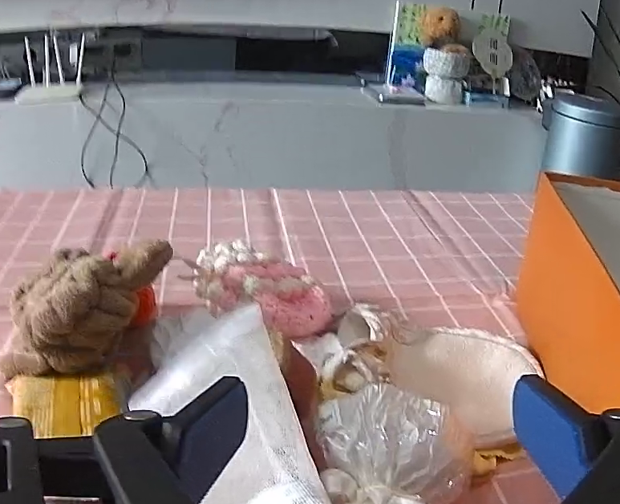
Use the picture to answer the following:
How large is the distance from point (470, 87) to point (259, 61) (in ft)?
2.185

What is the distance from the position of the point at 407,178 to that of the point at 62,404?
1541 mm

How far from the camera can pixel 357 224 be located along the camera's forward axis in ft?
2.042

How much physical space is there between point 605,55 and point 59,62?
1.861m

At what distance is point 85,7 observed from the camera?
1.666 meters

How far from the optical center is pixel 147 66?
177.4 cm

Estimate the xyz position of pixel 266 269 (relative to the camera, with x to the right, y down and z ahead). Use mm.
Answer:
(-31, 12, 424)

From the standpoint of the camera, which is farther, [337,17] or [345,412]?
[337,17]

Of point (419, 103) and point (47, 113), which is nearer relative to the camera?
point (47, 113)

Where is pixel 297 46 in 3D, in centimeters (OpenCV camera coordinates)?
(-5.0, -64.3, 180.2)

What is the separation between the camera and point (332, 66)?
184.1 centimetres

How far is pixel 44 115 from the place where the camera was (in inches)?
60.74

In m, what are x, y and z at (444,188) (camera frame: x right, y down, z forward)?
(0.408, -0.194, 1.773)

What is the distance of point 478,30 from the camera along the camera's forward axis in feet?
5.839

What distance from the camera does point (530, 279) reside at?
45.5 centimetres

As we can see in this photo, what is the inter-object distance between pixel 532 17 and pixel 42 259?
5.936 ft

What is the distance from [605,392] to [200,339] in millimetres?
213

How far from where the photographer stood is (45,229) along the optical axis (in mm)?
578

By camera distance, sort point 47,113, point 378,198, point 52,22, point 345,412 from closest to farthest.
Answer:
point 345,412
point 378,198
point 47,113
point 52,22

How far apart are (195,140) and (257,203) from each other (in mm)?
1041

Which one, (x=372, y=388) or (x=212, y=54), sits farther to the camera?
(x=212, y=54)

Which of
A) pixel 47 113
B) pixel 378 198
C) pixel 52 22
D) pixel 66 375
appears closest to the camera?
pixel 66 375

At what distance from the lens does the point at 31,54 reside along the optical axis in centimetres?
167.7
